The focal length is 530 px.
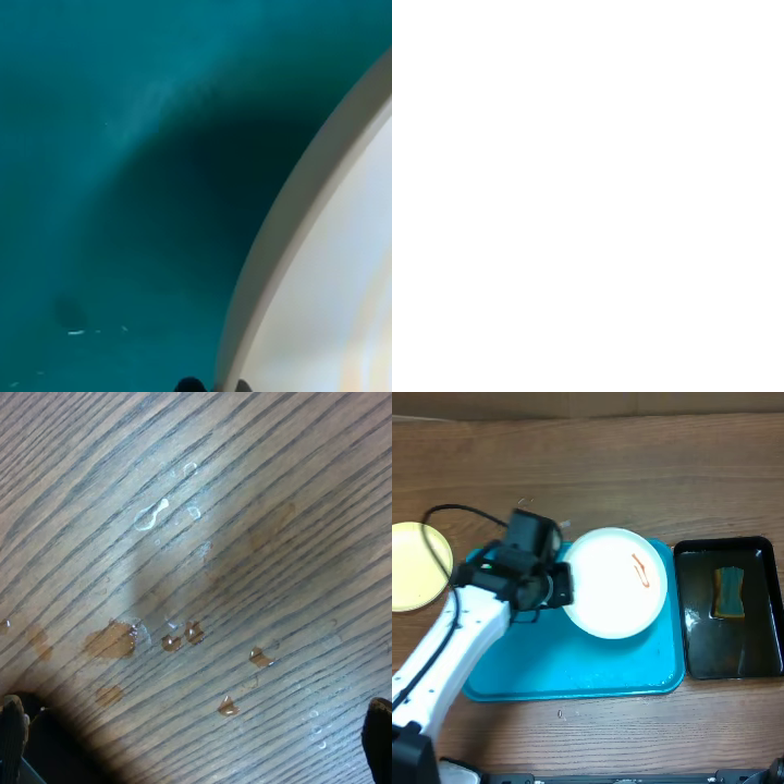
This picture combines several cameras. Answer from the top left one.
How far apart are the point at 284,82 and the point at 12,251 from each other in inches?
4.62

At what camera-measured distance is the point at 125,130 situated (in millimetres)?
189

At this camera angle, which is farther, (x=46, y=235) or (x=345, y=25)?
(x=345, y=25)

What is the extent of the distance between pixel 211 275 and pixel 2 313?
75mm

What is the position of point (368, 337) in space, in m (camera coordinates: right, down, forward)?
(0.032, 0.026, 0.096)

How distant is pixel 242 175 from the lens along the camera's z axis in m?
0.200

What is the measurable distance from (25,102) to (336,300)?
5.19 inches

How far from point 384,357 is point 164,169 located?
113 mm

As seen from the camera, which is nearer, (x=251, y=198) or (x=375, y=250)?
(x=375, y=250)

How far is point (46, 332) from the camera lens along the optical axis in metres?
0.185

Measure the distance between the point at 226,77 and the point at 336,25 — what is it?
0.050 meters

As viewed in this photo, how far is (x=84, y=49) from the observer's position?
0.184 m

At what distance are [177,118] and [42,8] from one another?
0.058 meters

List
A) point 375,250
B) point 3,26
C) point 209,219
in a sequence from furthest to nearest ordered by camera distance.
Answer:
point 209,219, point 3,26, point 375,250

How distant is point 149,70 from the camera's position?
19.0 centimetres

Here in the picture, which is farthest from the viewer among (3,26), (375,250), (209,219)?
(209,219)

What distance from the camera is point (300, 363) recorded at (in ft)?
0.304

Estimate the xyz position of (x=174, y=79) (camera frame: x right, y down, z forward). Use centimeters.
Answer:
(-0.8, -4.2, 19.3)

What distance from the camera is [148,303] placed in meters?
0.194

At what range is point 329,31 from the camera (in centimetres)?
20.6

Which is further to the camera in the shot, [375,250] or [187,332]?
[187,332]

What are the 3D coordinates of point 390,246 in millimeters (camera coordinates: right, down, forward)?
(34, 9, 89)

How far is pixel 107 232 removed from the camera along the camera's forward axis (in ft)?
0.620
